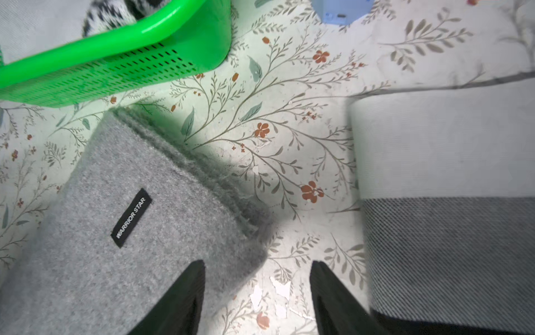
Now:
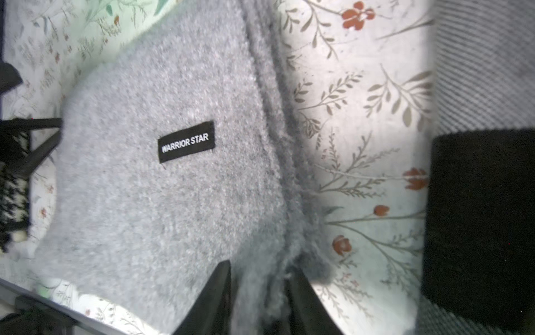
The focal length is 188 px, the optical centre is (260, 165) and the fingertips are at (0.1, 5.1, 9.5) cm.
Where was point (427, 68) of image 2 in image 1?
[361, 242]
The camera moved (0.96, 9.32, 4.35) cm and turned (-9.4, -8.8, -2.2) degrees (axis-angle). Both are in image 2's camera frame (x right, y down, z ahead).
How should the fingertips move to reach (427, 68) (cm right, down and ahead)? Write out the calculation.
Same point in image 1: (361, 242)
Lens distortion: small, but non-square pixels can throw off triangulation
Estimated depth ≈ 11.1 cm
Right of the camera ≈ 9.9 cm
Down from the camera ≈ -5.3 cm
Offset = (right, down, depth) - fingertips = (9.9, -5.3, 11.1) - (0.1, 5.1, 9.5) = (9.8, -10.4, 1.6) cm
Between the fingers? no
